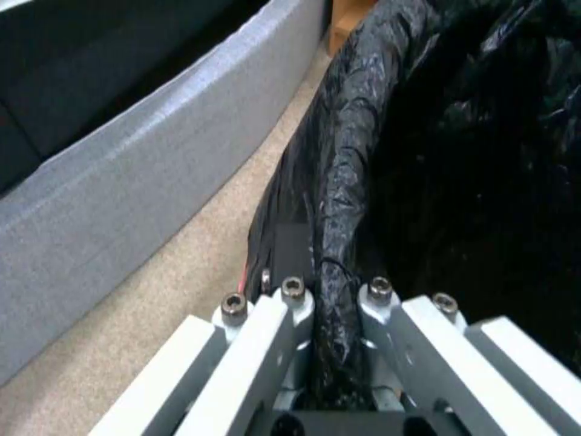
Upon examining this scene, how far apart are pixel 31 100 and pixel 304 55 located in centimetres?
57.1

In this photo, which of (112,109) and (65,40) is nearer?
(65,40)

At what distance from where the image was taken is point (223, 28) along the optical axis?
1.670 ft

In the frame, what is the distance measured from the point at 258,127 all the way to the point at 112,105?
0.931ft

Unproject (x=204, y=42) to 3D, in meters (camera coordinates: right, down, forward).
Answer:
(-0.143, -0.216, 0.487)

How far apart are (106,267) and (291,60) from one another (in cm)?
48.9

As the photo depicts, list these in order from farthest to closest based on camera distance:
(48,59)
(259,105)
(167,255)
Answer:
(259,105) > (167,255) > (48,59)

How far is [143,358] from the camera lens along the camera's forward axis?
431 millimetres

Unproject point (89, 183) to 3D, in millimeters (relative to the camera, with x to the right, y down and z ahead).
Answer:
(-261, -32, 378)

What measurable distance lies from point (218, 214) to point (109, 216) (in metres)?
0.19

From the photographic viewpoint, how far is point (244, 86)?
21.23 inches

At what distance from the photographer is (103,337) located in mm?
444

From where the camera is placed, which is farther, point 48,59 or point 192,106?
point 192,106

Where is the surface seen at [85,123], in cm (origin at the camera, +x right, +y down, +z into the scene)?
(-26.8, -9.0, 38.0)

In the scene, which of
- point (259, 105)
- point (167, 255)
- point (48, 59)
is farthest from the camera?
point (259, 105)

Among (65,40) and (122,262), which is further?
(122,262)

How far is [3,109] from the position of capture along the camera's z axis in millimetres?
302

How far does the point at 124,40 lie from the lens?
1.251 ft

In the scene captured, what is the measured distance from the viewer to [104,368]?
42.2cm

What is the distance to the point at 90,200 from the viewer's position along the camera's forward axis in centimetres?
38.8

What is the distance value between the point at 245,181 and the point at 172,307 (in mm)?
232

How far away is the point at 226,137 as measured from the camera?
1.789 ft
